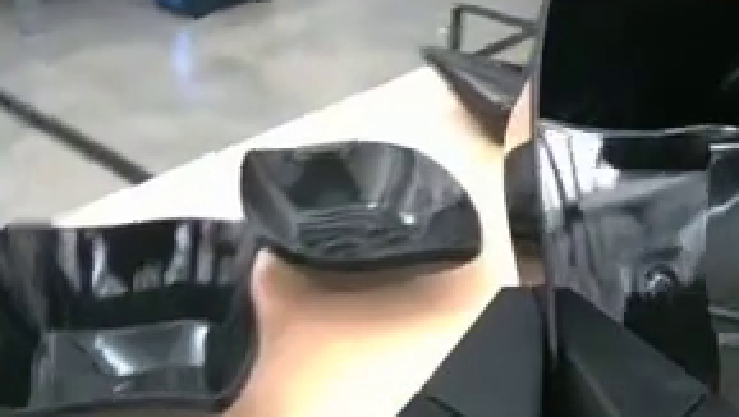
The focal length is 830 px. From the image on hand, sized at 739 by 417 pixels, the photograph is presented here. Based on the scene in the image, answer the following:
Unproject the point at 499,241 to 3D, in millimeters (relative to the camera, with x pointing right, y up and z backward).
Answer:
(56, -14, -346)

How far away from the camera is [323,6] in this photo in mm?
3577

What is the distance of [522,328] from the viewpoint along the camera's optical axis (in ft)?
0.294

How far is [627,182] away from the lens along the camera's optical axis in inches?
4.90

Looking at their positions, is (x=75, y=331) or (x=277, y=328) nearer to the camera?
(x=75, y=331)

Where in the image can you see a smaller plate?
[364,205]

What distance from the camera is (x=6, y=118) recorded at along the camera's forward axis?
262.0 cm

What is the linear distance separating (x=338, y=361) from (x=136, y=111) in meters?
2.521

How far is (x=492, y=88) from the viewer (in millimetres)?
424

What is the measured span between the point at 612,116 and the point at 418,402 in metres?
0.072

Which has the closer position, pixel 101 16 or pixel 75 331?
pixel 75 331

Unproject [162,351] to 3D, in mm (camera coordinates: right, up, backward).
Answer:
(-63, -44, -268)

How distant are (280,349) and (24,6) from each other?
10.813 feet

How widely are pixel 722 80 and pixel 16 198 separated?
7.576 ft

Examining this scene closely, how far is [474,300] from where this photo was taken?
0.313 metres

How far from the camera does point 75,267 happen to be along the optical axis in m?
0.277

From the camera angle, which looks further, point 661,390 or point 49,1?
point 49,1

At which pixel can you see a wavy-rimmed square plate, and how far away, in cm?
[93,326], 27.4 cm

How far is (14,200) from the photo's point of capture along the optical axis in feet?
7.288
